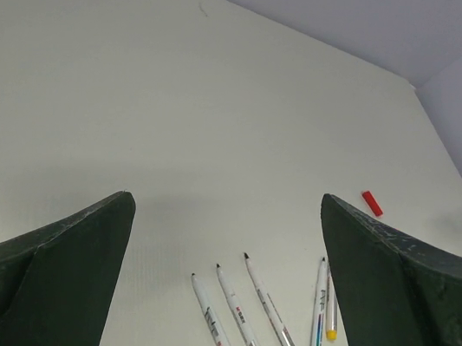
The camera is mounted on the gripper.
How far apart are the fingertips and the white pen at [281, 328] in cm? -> Around 23.0 cm, I'd say.
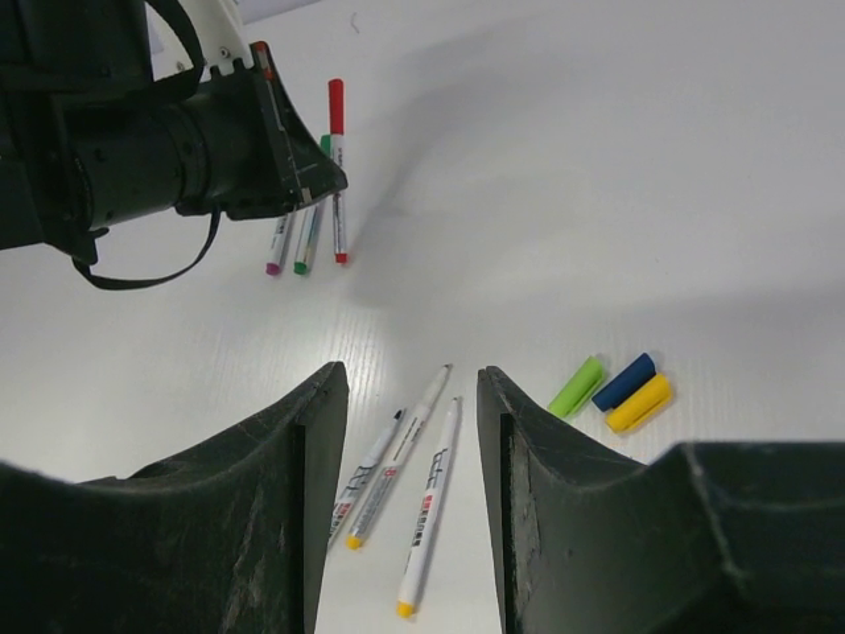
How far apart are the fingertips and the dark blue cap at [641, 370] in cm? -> Around 19.4 cm, I'd say.
